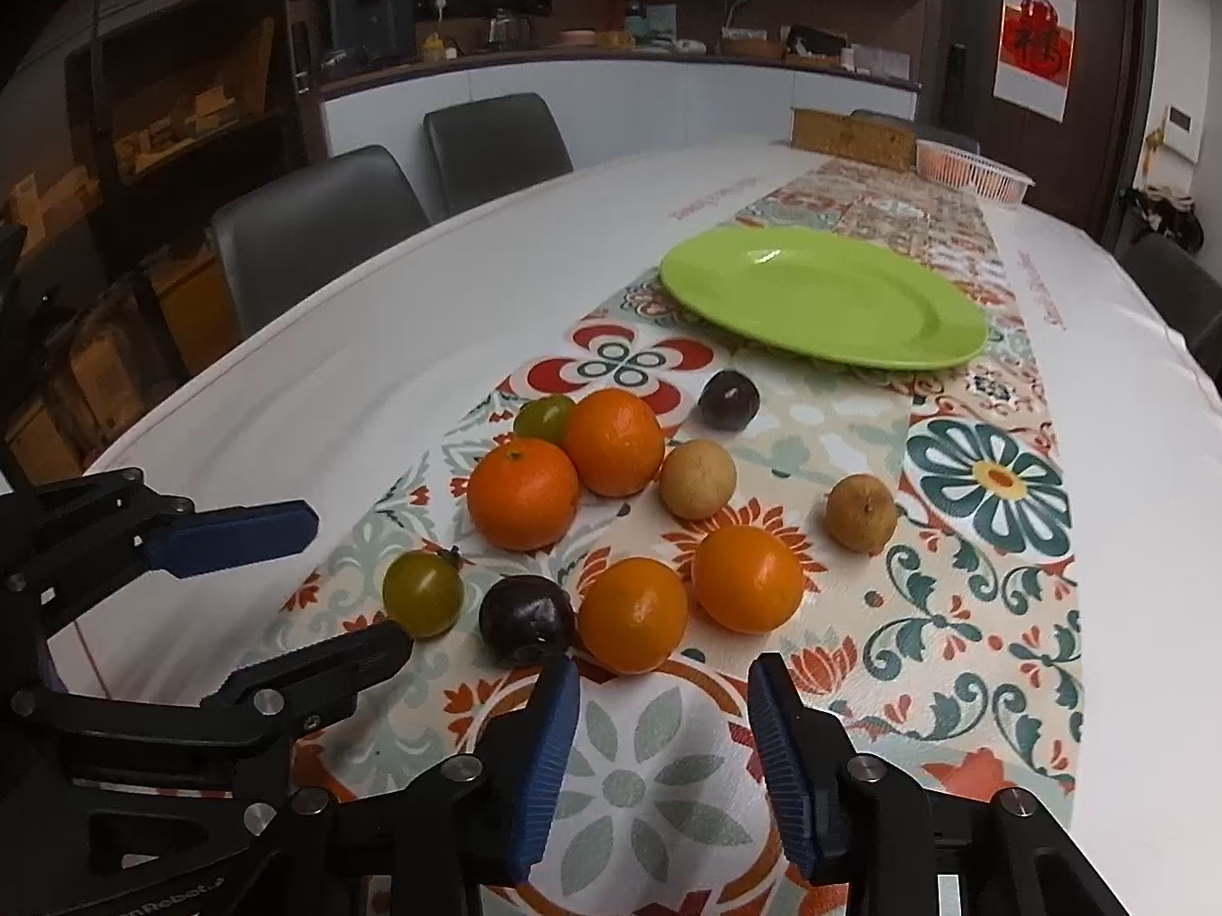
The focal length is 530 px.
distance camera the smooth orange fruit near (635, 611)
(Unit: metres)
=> Close to 0.144 metres.
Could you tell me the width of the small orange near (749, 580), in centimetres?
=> Probably around 3.5 centimetres.
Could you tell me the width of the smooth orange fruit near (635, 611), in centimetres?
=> Probably around 3.0 centimetres.
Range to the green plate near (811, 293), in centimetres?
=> The depth is 32.6 centimetres.
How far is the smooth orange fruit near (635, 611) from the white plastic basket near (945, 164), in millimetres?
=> They're about 1076 millimetres apart.
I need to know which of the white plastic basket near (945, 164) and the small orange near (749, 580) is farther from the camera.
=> The white plastic basket sits farther back.
